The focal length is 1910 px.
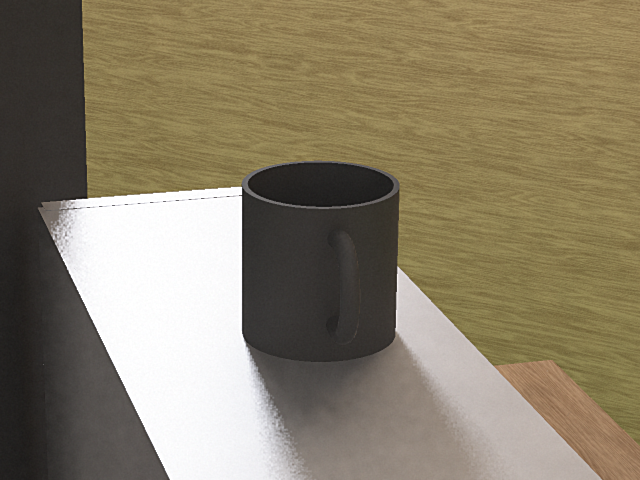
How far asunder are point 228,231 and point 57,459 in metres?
0.187

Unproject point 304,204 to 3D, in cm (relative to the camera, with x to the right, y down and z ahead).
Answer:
(-0.8, -1.9, 102.0)

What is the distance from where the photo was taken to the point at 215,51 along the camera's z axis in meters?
3.802

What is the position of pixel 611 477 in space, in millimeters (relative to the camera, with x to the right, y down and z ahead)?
(242, 197, 1580)

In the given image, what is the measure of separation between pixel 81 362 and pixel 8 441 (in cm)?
17.1

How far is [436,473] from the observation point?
849 millimetres

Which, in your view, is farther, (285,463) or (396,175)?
(396,175)

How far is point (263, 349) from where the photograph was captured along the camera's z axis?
977 millimetres

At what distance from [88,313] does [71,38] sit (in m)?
0.295

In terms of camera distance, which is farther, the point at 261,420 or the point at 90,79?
the point at 90,79

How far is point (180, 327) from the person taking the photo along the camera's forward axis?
1.009m

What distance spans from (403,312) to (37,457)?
1.144ft

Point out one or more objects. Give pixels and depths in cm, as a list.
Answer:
- mug [319, 260]: 94.9 cm

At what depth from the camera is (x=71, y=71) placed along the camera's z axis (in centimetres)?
127.0

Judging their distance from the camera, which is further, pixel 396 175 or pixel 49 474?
pixel 396 175

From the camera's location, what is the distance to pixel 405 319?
3.358ft

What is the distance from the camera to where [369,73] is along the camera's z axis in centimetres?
365.1

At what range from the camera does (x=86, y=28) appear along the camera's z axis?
393.5 cm
